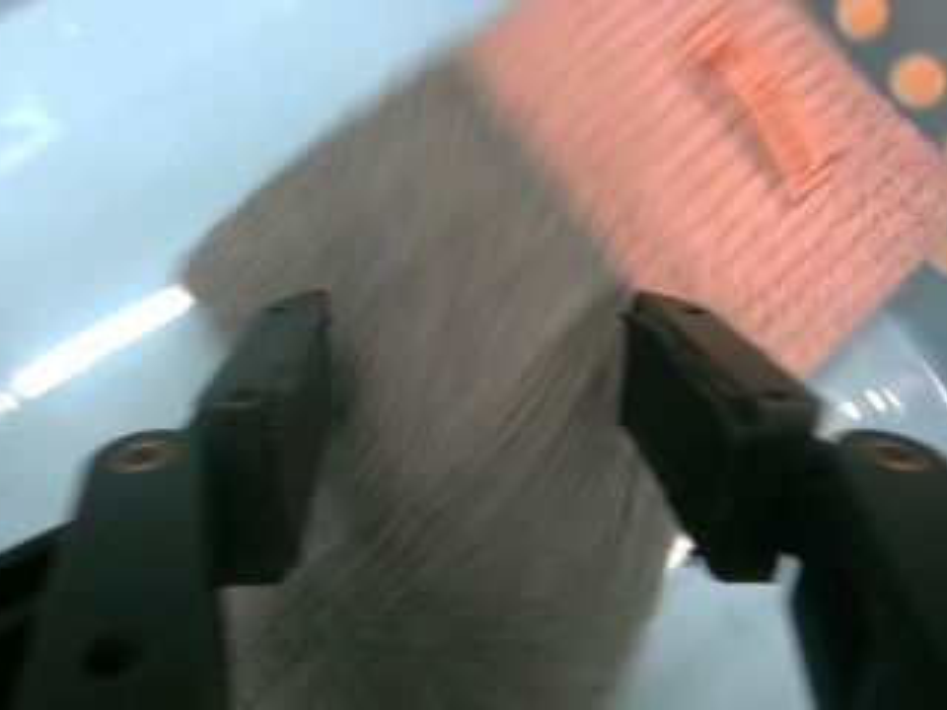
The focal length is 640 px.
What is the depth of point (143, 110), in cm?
13.9
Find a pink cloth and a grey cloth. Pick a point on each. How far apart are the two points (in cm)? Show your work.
Pink cloth: pixel (767, 196), depth ~ 12.5 cm
Grey cloth: pixel (466, 599), depth ~ 11.2 cm
Offset in the image plane ~ 9.5 cm
Depth offset = 12.5 - 11.2 = 1.3 cm
Distance = sqrt(offset in the image plane**2 + depth offset**2) = sqrt(9.5**2 + 1.3**2) = 9.6 cm
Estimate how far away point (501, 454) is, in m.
0.113
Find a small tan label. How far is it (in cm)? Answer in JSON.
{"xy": [717, 54], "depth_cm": 12.5}
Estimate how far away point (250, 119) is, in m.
0.140
